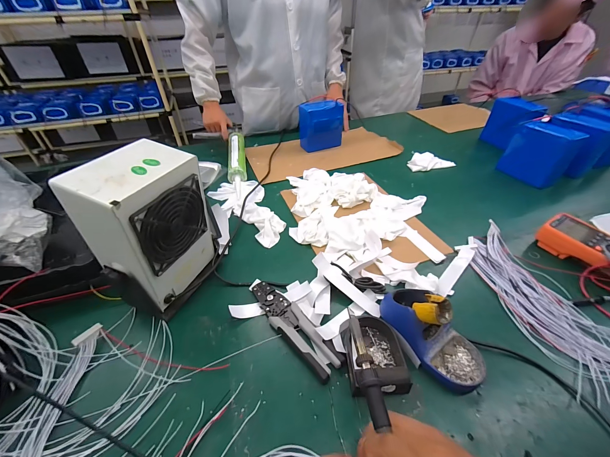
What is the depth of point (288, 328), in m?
0.411
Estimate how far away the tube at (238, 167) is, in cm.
81.1
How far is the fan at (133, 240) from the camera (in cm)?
40.9
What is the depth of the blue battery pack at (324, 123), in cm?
91.0
